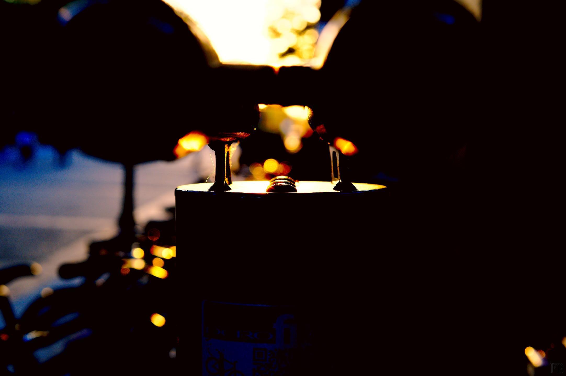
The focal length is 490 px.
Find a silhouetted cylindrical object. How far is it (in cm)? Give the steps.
Position in the image: (274, 274)
Opposite edges: (189, 362), (360, 184)
Apparent size = √((360 − 189)² + (362 − 184)²) = 247 px
Real size ≈ 11.5 cm
Distance = focal length × real size / apparent size = 490 × 11.5 / 247 = 22.8 cm
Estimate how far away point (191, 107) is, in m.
0.216
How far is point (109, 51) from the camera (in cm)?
20.7
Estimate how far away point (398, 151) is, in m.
0.226
